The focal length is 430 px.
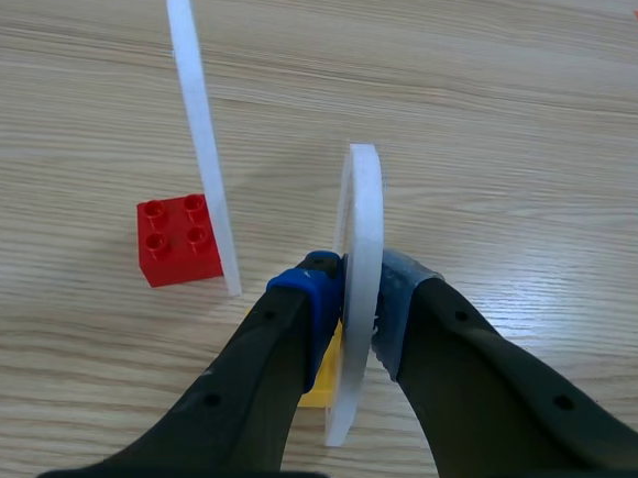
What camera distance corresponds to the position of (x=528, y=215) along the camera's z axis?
23.1 cm

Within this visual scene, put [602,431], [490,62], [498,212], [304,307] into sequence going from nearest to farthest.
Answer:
[602,431] < [304,307] < [498,212] < [490,62]

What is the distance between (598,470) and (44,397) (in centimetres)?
16.8

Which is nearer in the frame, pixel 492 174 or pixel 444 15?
pixel 492 174

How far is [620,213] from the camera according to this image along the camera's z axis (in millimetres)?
243

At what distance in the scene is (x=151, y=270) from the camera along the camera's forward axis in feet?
0.56

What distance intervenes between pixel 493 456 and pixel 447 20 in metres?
0.33

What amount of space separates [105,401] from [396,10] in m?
0.32

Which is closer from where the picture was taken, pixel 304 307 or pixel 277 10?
pixel 304 307

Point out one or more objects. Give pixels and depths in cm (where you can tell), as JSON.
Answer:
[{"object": "yellow brick", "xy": [320, 386]}, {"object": "red brick", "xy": [173, 239], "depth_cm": 17.3}, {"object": "white round-topped leaf card", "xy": [359, 233], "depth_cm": 11.1}]

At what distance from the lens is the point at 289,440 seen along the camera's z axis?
0.505 ft

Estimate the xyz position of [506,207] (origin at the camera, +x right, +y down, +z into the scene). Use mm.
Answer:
(101, -17, 233)

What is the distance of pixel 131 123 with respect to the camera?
0.23 metres

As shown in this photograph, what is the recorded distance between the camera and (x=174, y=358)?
166 mm

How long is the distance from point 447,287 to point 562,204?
158 millimetres

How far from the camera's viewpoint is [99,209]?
19.8 cm

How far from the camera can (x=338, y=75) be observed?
27.4 centimetres

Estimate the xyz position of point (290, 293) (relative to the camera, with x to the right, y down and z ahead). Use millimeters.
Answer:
(-8, 15, 118)
